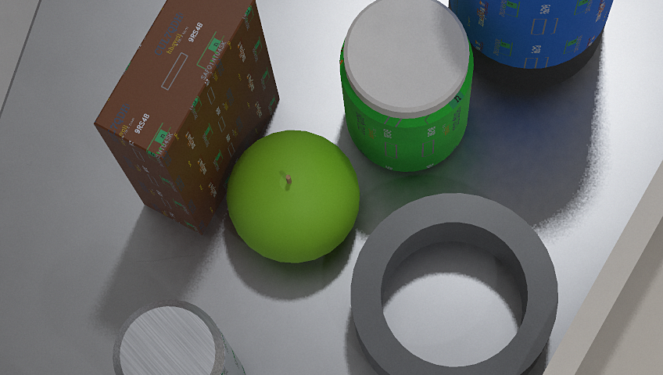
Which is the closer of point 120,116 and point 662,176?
point 120,116

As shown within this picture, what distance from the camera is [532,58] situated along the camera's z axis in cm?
95.3

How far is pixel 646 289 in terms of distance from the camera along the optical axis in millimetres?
977

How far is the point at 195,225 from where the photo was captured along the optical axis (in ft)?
3.20

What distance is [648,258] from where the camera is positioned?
0.98 meters

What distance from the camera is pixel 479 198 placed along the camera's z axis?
94.7 cm

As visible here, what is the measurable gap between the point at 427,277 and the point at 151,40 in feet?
0.75

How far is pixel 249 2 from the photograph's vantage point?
2.793 ft

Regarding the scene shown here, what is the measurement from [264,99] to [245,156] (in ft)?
0.13

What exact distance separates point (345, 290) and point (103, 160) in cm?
15.4

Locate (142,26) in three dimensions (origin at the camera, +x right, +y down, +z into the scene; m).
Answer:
(-0.107, -0.091, 1.028)

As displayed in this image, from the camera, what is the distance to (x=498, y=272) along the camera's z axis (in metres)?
0.99

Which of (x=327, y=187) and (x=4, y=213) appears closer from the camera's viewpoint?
(x=327, y=187)

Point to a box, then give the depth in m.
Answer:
[191,105], 0.840 m

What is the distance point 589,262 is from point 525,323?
0.244ft

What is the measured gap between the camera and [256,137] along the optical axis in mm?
1005

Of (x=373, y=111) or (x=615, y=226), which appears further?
(x=615, y=226)

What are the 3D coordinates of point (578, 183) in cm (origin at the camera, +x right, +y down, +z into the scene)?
(13.6, -0.2, 99.6)
